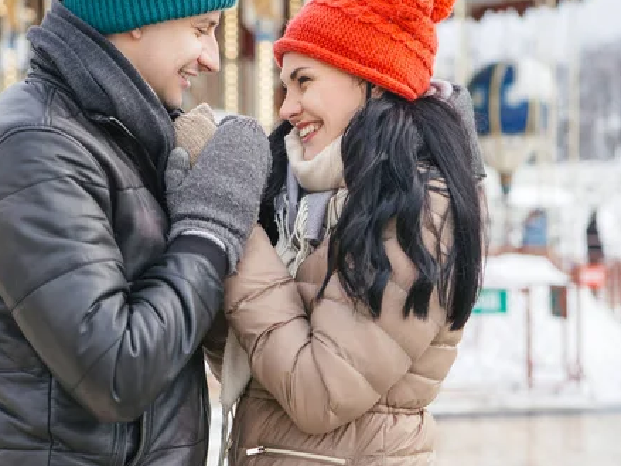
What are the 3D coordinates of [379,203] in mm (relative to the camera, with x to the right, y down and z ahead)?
(136, -58, 2258)

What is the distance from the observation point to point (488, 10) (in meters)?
18.1

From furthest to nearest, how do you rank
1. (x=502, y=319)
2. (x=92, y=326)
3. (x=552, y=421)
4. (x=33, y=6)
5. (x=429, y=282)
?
(x=33, y=6) → (x=502, y=319) → (x=552, y=421) → (x=429, y=282) → (x=92, y=326)

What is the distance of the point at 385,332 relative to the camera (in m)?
2.21

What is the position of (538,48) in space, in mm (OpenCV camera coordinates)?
(3867, -3122, 19615)

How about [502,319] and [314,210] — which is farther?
[502,319]

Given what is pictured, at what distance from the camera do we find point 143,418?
6.60 ft

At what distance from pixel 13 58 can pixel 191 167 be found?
1367 centimetres

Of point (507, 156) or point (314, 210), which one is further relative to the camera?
point (507, 156)

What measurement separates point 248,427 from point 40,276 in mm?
710

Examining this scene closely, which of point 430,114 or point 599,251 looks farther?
point 599,251

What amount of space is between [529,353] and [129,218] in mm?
8205

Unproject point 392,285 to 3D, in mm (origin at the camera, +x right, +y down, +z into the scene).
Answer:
(157, 100, 2210)

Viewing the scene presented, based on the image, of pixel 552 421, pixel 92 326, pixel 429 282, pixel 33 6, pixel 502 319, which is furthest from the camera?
pixel 33 6

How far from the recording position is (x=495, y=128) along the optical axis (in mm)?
15344

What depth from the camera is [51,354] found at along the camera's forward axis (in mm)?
1858

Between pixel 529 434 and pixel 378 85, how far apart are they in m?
6.10

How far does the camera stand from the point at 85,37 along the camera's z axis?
207cm

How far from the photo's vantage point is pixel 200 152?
217 cm

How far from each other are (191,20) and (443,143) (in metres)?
0.57

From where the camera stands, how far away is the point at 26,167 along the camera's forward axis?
1.89 meters

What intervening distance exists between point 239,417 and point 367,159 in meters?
0.61

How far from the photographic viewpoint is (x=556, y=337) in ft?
37.0
